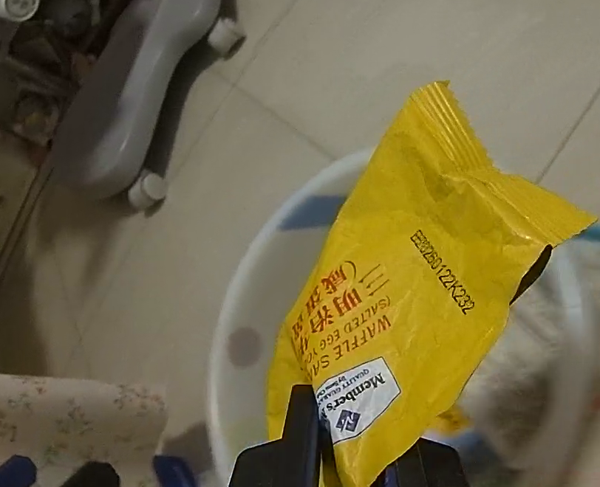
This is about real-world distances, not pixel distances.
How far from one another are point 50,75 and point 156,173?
67.1cm

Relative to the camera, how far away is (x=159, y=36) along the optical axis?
3.111ft

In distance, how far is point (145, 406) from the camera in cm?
57.6

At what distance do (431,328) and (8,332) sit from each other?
1.455m

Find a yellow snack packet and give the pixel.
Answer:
(418, 287)

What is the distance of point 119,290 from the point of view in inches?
37.54

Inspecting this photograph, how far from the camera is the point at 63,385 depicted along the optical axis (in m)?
0.531

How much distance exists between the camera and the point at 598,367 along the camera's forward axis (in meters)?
0.142

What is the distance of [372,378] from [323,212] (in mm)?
188

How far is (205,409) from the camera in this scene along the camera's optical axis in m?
0.718

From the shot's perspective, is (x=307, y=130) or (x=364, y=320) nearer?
(x=364, y=320)

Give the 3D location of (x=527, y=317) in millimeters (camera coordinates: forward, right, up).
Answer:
(208, 92, -30)

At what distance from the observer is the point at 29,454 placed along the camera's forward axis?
0.511 metres

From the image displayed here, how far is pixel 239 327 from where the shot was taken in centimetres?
27.9

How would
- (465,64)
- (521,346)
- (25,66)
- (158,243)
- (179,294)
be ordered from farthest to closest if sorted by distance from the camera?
(25,66), (158,243), (179,294), (465,64), (521,346)

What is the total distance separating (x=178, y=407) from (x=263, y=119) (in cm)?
44.4

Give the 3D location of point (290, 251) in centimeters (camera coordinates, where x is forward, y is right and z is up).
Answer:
(27.9, -0.5, -0.4)

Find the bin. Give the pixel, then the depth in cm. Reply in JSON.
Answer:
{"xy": [240, 301], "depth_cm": 27.8}

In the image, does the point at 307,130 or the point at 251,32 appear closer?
the point at 307,130
